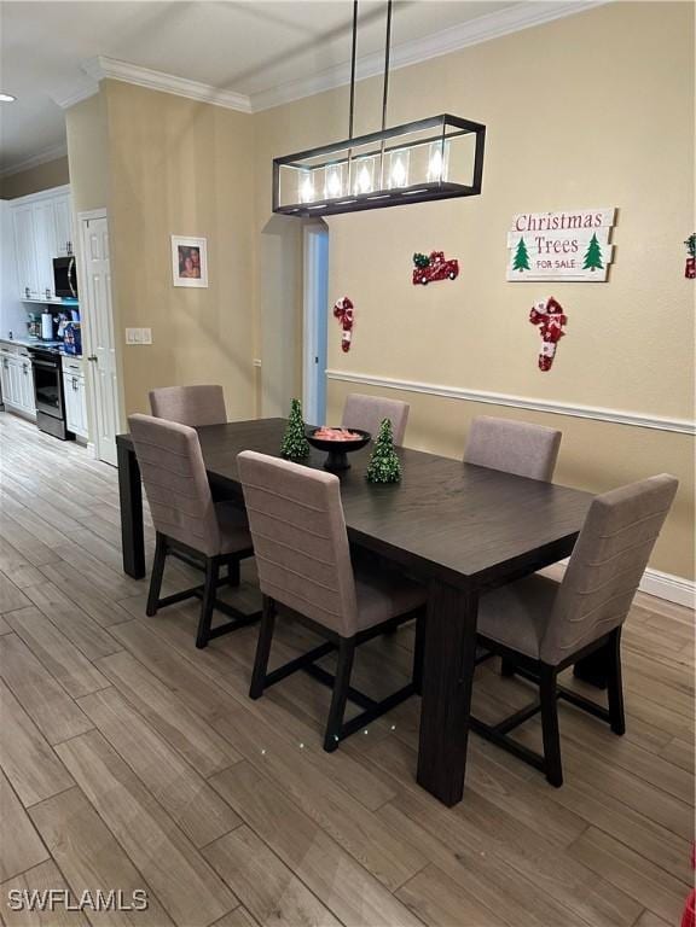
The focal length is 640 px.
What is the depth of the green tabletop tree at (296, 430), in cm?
286.1
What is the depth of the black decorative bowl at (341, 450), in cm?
264.5
